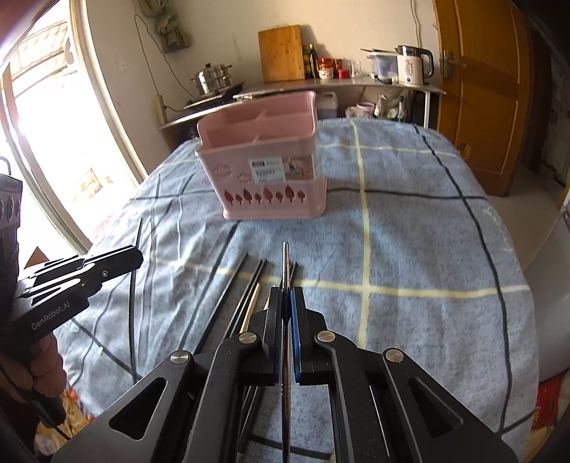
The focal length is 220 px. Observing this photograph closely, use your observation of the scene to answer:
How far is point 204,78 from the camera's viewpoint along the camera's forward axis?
1.097 metres

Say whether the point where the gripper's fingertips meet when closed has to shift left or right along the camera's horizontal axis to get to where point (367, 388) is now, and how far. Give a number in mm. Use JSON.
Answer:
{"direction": "right", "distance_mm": 22}

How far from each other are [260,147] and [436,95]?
1345 mm

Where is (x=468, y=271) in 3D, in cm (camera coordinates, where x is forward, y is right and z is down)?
(17.4, 20.1, 3.5)

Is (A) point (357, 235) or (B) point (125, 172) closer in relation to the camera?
(A) point (357, 235)

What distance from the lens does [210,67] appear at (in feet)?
3.492

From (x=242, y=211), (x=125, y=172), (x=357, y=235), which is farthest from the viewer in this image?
(x=125, y=172)

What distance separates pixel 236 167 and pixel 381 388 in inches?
9.85

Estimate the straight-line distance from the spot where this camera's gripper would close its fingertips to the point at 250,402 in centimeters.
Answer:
10.5

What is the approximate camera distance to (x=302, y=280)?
21.8 cm

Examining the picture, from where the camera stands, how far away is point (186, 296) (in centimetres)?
23.1

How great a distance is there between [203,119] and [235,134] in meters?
0.056

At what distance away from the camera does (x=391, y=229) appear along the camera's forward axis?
23.4cm

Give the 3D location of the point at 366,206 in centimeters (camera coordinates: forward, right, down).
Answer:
(27.1, 10.8, -4.3)

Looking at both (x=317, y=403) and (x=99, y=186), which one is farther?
(x=99, y=186)

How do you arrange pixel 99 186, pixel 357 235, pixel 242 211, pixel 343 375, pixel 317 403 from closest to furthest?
pixel 343 375 → pixel 317 403 → pixel 357 235 → pixel 242 211 → pixel 99 186

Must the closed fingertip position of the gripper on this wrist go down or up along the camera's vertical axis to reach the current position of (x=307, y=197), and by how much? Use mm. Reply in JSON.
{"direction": "up", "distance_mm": 87}

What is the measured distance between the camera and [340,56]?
1.073 meters

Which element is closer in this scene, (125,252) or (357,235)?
(125,252)

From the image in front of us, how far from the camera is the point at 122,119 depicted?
962 mm

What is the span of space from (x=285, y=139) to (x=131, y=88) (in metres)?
1.534

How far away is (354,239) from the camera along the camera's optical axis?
23.8 cm

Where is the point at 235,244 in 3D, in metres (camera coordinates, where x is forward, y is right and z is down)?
(0.271, -0.060, 0.006)

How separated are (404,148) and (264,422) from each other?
480 mm

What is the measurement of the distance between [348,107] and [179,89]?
1329 mm

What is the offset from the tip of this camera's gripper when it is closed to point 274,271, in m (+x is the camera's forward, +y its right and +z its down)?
(0.104, -0.010, -0.001)

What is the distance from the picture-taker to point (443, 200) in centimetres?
25.0
